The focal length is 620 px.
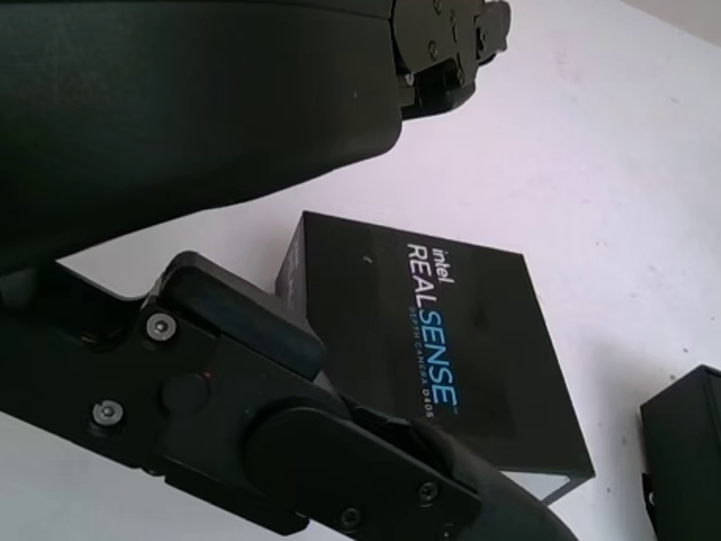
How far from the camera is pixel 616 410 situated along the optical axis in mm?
266

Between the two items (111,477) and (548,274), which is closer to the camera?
(111,477)

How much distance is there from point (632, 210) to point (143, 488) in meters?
0.30

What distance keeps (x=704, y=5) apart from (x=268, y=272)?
54.5cm

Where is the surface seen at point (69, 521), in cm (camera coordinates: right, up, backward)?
(-8.1, -7.0, -16.6)

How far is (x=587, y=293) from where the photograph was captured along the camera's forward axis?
11.91 inches

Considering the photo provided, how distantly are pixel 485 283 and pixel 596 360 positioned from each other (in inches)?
3.57

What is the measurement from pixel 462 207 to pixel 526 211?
0.130 ft

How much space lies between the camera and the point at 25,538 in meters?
0.16

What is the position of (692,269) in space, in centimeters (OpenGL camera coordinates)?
(18.2, 0.0, -34.0)

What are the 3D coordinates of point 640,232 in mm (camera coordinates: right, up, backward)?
(158, 22, -348)

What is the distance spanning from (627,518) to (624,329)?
0.10 m

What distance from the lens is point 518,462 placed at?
0.578 feet

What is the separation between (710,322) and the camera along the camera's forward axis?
1.039 ft

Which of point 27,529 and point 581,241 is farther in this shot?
point 581,241

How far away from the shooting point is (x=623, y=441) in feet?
0.84

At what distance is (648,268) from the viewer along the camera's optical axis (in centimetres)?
33.0

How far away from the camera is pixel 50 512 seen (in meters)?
0.17

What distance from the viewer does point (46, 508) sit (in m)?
0.17

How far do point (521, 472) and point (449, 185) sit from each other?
0.17 m
